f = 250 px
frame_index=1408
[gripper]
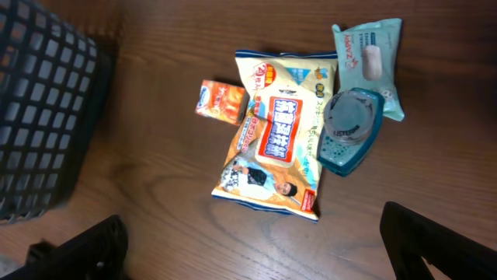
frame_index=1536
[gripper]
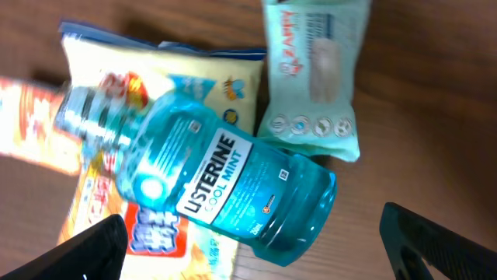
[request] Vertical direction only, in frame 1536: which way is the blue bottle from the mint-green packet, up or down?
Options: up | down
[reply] down
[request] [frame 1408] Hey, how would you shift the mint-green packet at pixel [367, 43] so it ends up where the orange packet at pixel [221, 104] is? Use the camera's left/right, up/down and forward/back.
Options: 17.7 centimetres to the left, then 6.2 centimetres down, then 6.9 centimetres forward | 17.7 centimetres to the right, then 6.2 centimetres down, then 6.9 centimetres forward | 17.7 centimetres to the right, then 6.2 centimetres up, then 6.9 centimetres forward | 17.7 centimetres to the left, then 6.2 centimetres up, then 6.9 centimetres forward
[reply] 17.7 centimetres to the left, then 6.2 centimetres down, then 6.9 centimetres forward
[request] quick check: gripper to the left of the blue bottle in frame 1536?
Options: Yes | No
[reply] No
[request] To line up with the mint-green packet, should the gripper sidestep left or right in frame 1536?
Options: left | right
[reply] right
